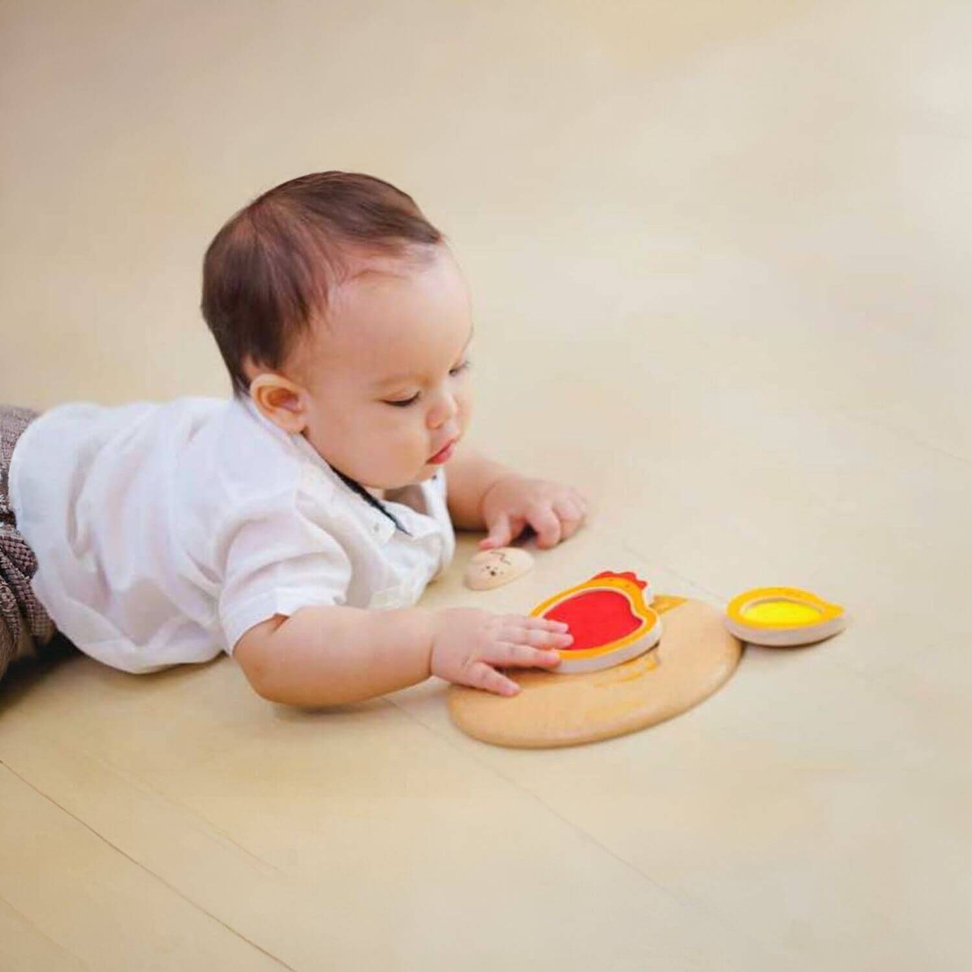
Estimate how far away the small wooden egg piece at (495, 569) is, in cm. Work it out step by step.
Endpoints: (464, 575), (533, 561)
Real size ≈ 4.1 cm
Size in pixels = √((533 − 464)² + (575 − 561)²) = 70 px
Focal length ≈ 3080 px
Distance = focal length × real size ÷ size in pixels = 3080 × 4.1 ÷ 70 = 180.4 cm
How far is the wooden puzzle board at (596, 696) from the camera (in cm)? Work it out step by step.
Endpoints: (463, 733), (723, 615)
Real size ≈ 15.1 cm
Size in pixels = √((723 − 463)² + (733 − 615)²) = 286 px
Distance = focal length × real size ÷ size in pixels = 3080 × 15.1 ÷ 286 = 162.6 cm
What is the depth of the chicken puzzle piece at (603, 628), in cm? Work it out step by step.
Endpoints: (557, 668), (660, 622)
Real size ≈ 6.2 cm
Size in pixels = √((660 − 557)² + (668 − 622)²) = 113 px
Distance = focal length × real size ÷ size in pixels = 3080 × 6.2 ÷ 113 = 169.0 cm
